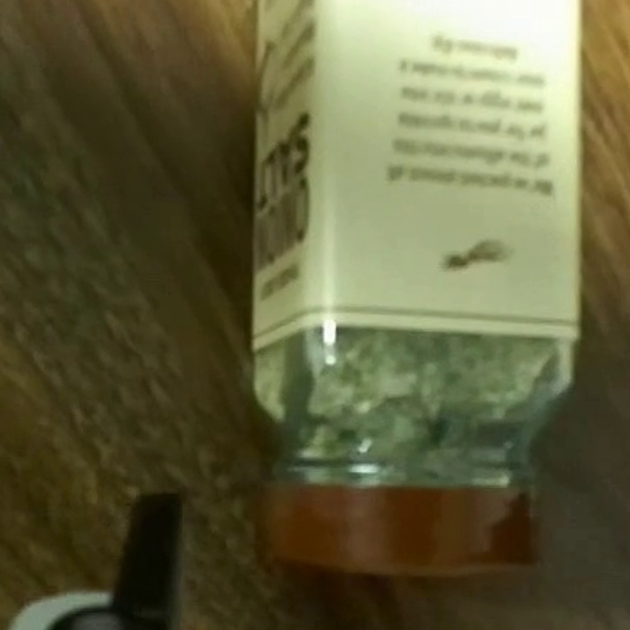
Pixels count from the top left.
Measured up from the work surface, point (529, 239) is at 4 cm.
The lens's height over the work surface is 18 cm.
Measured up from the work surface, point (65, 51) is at 0 cm.
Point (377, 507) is 4 cm above the work surface.
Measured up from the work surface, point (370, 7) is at 4 cm.
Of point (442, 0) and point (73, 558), point (73, 558) is lower.
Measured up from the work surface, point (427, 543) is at 4 cm.
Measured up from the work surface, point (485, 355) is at 4 cm.
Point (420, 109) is 4 cm above the work surface.
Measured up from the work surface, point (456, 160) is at 4 cm.
